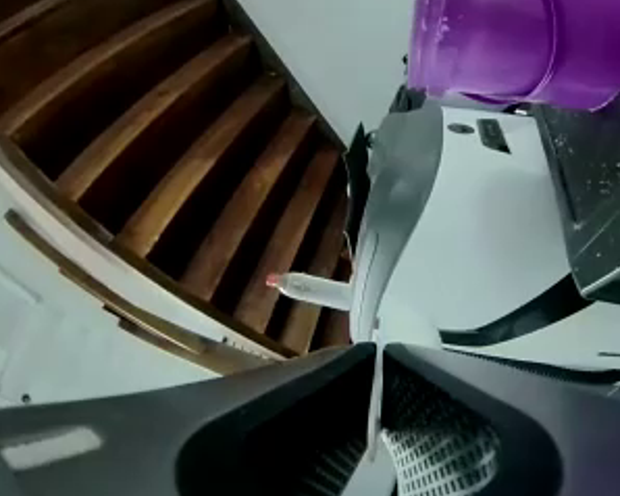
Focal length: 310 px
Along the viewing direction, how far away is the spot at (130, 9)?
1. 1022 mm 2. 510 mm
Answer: 1
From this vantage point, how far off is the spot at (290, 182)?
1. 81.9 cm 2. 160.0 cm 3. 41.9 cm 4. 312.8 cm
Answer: 2
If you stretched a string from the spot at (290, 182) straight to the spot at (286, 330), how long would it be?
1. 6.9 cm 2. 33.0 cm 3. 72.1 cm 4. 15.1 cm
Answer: 3
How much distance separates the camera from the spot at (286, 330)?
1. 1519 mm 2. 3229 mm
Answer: 1
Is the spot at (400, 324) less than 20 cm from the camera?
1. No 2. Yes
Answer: 2
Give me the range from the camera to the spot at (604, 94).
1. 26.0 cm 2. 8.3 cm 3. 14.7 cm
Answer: 3
